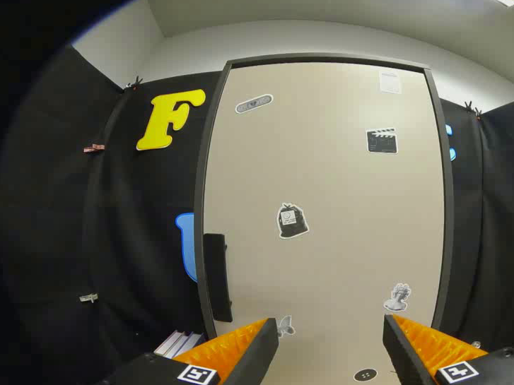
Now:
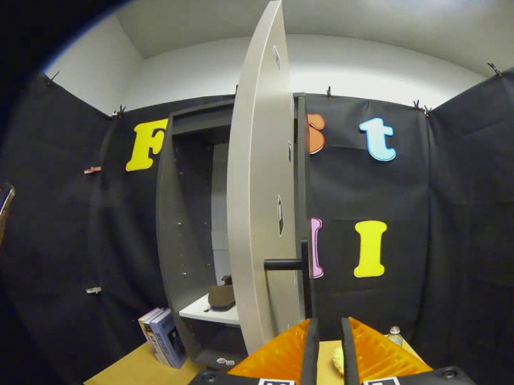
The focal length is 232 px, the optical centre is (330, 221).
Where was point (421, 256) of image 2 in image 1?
[472, 263]
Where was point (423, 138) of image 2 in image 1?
[476, 141]
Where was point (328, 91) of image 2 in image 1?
hidden
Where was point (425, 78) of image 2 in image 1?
[471, 79]
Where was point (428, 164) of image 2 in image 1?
[482, 168]
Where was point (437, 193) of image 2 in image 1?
[492, 198]
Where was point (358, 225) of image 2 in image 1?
hidden
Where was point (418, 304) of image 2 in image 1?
[464, 310]
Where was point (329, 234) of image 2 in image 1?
hidden
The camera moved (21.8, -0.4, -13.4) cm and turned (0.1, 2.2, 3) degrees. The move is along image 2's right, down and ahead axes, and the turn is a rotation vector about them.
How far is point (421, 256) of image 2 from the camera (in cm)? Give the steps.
Same point in image 1: (472, 263)
Lens distortion: too large to triangulate
Depth by eye ≈ 122.0 cm
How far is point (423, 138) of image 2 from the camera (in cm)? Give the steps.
Same point in image 1: (476, 141)
Lens distortion: too large to triangulate
Depth by eye ≈ 123.8 cm
